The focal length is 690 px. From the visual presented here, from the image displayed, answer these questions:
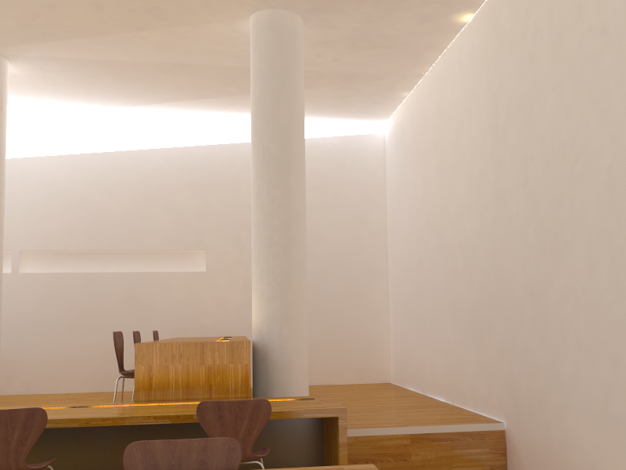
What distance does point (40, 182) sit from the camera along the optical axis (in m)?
8.28

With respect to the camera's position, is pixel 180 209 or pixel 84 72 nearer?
pixel 84 72

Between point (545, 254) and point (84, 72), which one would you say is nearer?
point (545, 254)

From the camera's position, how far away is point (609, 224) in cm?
345

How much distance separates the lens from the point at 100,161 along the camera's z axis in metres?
8.38

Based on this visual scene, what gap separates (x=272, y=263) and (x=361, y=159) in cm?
382

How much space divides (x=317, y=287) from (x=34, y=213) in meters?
3.42

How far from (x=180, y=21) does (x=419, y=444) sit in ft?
12.5

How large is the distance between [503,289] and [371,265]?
3.78 metres

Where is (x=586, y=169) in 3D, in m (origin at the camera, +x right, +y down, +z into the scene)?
(1.47, -0.35, 3.69)

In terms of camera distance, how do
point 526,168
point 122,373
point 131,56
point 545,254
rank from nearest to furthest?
1. point 545,254
2. point 526,168
3. point 122,373
4. point 131,56

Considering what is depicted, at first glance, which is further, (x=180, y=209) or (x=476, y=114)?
(x=180, y=209)

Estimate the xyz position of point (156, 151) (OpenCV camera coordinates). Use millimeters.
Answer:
(-1877, -1001, 8471)

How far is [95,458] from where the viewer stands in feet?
14.6

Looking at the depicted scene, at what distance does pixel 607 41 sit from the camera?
3.49 meters

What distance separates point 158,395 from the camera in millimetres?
4580

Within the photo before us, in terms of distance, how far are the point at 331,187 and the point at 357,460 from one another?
453 cm

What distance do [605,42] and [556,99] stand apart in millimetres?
568

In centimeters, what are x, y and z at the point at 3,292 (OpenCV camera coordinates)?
(-354, 66, 807)

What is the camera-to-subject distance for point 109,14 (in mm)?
5687

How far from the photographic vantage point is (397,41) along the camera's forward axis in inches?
239

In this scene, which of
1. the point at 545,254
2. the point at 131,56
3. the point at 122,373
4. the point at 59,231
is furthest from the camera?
the point at 59,231

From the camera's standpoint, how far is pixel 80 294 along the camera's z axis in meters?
8.15
